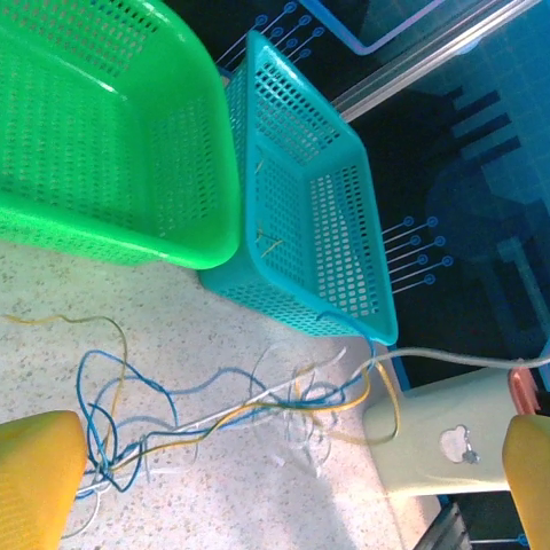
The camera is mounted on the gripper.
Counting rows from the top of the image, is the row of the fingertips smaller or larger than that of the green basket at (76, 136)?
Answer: larger
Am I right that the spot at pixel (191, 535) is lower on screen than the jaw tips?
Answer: yes
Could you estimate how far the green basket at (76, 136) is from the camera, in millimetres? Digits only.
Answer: 396
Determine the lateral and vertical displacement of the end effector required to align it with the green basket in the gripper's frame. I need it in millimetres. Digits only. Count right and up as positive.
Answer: -196, 2
